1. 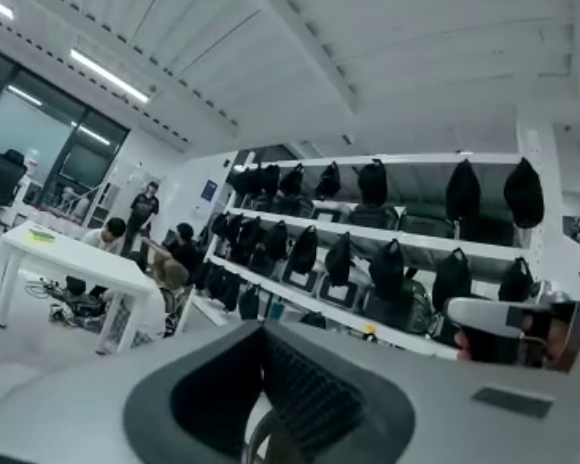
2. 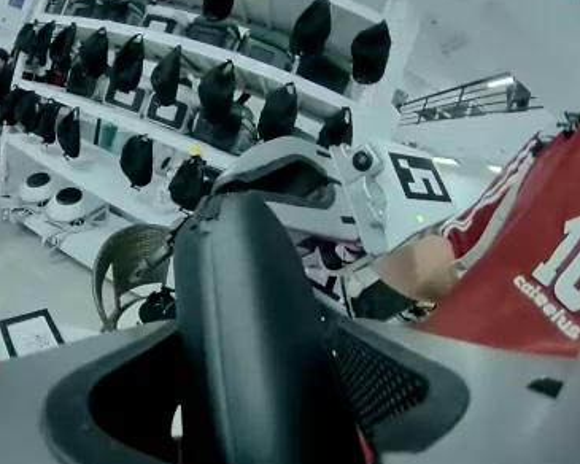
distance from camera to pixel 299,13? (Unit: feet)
3 ft
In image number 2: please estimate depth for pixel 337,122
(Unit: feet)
3 ft
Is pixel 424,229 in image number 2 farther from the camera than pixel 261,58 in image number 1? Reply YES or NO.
NO
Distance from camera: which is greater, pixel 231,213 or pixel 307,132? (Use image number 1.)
Pixel 307,132
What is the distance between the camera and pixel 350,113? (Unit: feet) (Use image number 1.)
7 ft
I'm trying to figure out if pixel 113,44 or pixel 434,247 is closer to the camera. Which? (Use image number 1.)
Pixel 434,247
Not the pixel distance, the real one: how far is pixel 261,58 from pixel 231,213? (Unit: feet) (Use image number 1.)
5 ft
